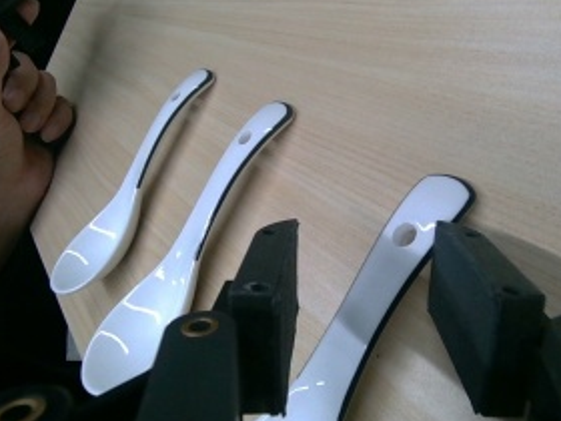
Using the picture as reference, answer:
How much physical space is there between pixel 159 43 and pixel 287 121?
16.6cm

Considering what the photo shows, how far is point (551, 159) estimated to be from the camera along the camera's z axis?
0.319 feet

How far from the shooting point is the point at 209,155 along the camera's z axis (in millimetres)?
207

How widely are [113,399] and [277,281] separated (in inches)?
1.20

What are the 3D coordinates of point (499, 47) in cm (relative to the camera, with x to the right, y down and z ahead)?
(6.1, -4.5, 11.5)

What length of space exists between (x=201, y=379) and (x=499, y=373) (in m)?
0.046

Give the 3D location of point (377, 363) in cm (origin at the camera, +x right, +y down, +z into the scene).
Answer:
(2.6, 4.1, 11.5)

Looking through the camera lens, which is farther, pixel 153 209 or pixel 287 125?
pixel 153 209

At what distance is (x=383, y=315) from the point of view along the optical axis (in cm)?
10.5

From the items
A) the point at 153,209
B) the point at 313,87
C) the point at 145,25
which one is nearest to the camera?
the point at 313,87

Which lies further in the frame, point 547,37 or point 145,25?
point 145,25

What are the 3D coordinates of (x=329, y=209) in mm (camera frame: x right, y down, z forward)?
(17, 0, 143)

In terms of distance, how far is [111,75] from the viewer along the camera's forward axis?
0.339 meters

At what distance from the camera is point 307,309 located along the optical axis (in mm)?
138

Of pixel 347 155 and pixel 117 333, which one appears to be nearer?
pixel 347 155

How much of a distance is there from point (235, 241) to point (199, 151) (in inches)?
2.41

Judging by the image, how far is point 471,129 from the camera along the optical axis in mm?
115

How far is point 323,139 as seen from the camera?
15.5cm

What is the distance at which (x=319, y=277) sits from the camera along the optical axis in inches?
5.43

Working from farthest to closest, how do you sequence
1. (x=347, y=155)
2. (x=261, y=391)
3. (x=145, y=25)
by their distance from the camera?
(x=145, y=25)
(x=347, y=155)
(x=261, y=391)

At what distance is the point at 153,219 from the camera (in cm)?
22.7

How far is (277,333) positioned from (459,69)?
0.311 feet

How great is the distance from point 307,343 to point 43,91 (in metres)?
0.307
